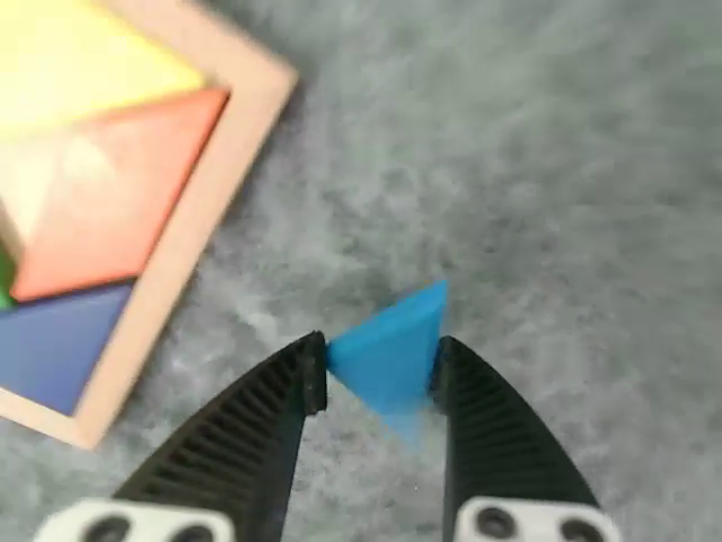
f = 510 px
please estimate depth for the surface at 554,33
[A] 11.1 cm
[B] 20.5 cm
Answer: [A] 11.1 cm
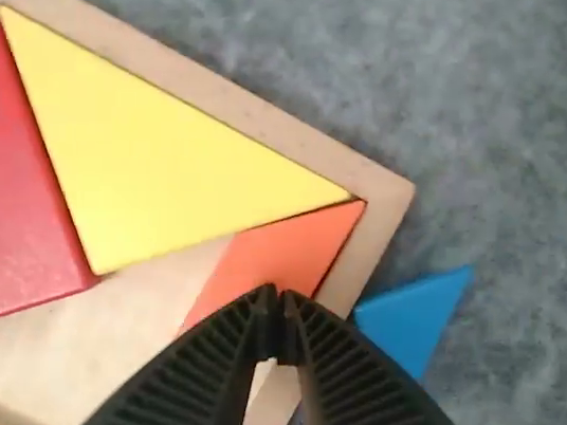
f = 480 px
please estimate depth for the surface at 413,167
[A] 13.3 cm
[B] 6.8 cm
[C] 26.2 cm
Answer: [A] 13.3 cm
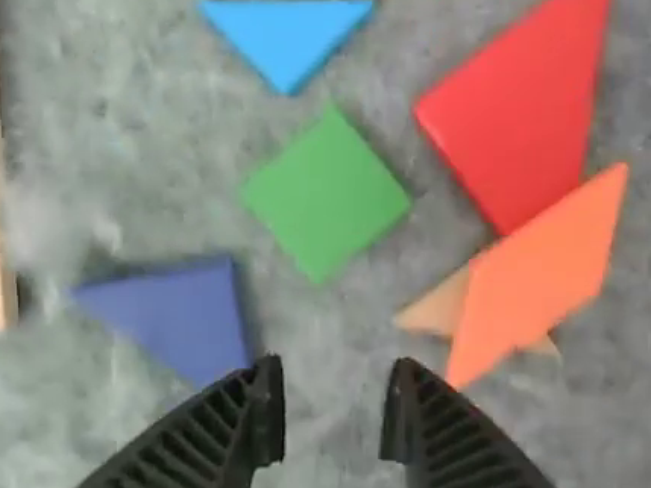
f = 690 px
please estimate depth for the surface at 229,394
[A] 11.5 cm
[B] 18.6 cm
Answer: [A] 11.5 cm
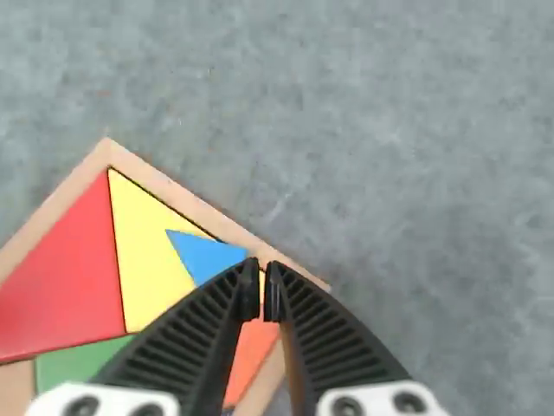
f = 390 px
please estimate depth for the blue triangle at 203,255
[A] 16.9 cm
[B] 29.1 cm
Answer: [A] 16.9 cm
